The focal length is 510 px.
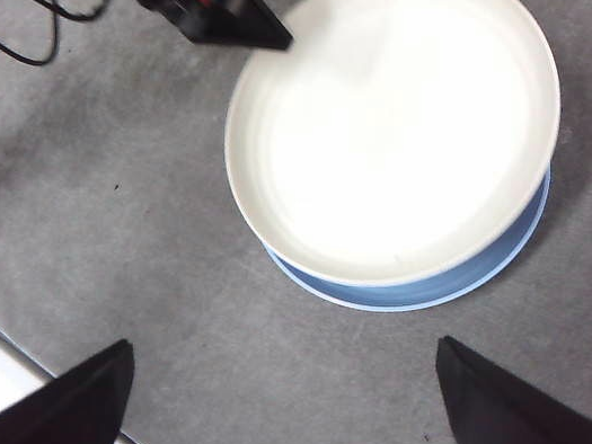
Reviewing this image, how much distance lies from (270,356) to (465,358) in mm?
253

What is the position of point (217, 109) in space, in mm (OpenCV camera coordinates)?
(-67, -95, 431)

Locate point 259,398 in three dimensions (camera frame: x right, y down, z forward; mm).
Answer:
(-24, 118, 338)

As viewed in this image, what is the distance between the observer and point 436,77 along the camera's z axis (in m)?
0.327

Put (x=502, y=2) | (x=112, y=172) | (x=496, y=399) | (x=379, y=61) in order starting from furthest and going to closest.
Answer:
(x=112, y=172) → (x=379, y=61) → (x=502, y=2) → (x=496, y=399)

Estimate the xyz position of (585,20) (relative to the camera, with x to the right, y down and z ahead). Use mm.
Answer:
(209, -146, 376)

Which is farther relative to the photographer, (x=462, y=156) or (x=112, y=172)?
(x=112, y=172)

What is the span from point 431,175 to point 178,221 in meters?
0.199

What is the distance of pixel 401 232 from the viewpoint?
315mm

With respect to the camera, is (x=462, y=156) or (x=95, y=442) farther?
(x=462, y=156)

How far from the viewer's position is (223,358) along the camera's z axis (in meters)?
0.354

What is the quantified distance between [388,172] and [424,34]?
9.0cm

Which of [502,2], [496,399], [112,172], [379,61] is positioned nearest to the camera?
[496,399]

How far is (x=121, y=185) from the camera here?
43.2cm

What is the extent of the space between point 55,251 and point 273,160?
21.2 centimetres

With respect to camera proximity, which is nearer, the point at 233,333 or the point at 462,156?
the point at 462,156

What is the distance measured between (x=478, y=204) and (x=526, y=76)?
0.257 feet

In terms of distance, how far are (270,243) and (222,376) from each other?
10.3 centimetres

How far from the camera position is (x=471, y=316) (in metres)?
0.323

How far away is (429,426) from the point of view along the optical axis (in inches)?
12.07

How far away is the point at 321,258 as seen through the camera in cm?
32.0

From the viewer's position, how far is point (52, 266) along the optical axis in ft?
1.381

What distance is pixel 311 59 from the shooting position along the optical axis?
347mm
